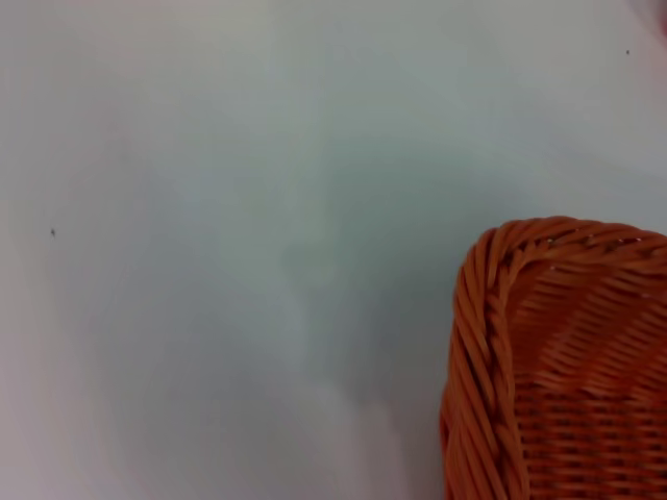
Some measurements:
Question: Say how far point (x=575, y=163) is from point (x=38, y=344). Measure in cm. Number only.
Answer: 27.9

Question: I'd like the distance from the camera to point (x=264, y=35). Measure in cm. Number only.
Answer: 32.5

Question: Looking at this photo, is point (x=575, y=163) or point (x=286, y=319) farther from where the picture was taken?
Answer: point (x=575, y=163)

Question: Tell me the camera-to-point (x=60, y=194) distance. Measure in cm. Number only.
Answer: 25.7

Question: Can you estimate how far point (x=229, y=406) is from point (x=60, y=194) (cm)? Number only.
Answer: 10.9

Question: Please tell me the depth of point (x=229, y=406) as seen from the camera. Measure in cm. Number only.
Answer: 23.9

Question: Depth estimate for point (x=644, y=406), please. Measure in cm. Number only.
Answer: 28.7

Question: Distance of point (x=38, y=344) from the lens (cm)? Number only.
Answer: 23.0

